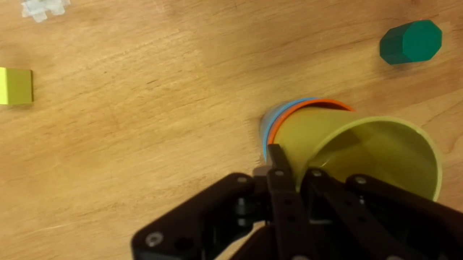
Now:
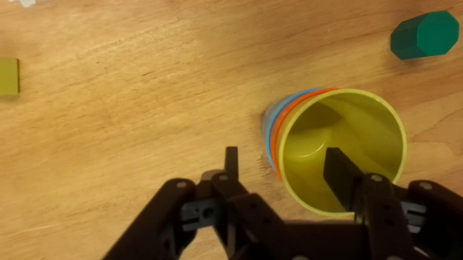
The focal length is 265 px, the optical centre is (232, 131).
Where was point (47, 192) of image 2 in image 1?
[59, 194]
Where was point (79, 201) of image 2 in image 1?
[90, 202]
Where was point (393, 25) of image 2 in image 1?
[381, 33]
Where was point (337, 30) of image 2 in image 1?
[329, 38]
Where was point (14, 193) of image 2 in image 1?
[29, 195]
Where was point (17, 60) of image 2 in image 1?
[31, 71]
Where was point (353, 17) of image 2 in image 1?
[344, 25]
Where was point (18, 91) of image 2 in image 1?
[32, 100]
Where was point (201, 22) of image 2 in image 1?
[201, 33]
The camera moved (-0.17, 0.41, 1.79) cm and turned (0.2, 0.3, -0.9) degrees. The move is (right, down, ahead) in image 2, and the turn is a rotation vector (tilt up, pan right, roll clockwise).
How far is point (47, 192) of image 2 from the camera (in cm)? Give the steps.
Match in image 1: (59, 194)
Lens distortion: small
With the camera's turn undone = (59, 194) rotated by (-0.2, -0.3, 0.9) degrees = (56, 192)
Shift in x = 56 − 47 = 9 px, too small to triangulate
Depth ≈ 27.8 cm
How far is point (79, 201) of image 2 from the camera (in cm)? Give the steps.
Match in image 1: (90, 202)
Lens distortion: small
With the camera's turn undone = (90, 202) rotated by (-0.2, -0.3, 0.9) degrees = (87, 201)
Shift in x = 87 − 79 = 8 px, too small to triangulate
Depth ≈ 28.1 cm
